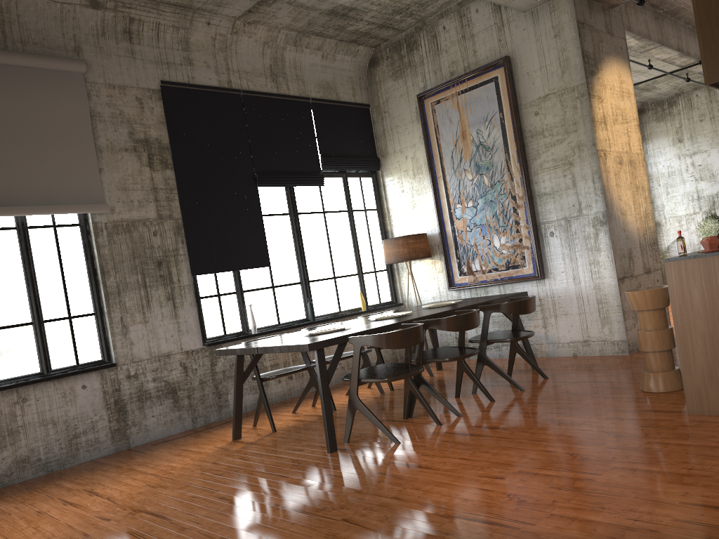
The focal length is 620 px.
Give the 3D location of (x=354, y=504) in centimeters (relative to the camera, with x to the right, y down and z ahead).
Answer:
(-4, 144, 418)

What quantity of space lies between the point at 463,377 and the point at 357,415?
1.90 metres

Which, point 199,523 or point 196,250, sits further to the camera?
point 196,250

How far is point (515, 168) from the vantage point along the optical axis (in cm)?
870

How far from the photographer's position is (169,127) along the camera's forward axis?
795 cm

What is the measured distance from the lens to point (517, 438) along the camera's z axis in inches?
201

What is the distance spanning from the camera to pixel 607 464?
415 cm

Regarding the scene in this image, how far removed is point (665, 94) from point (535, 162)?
37.3 feet

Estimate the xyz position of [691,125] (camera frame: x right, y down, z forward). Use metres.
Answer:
(9.19, -4.54, 17.21)

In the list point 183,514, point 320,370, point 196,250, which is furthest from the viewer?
point 196,250

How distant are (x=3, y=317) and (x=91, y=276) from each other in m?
1.02

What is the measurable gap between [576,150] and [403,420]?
14.1ft

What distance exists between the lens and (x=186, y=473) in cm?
568

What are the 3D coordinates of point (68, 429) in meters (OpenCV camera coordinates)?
(-3.15, 1.52, 6.74)

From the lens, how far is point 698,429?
4.57 meters

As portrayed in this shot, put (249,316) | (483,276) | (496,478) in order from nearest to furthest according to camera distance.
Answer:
(496,478) → (249,316) → (483,276)

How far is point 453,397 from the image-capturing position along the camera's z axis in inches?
279

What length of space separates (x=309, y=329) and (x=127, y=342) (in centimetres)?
213

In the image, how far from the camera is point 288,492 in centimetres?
466

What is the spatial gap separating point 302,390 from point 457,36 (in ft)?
18.6

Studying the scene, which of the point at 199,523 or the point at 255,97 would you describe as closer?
the point at 199,523

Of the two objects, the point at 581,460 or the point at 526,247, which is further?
the point at 526,247

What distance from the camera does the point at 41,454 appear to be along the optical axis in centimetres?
654
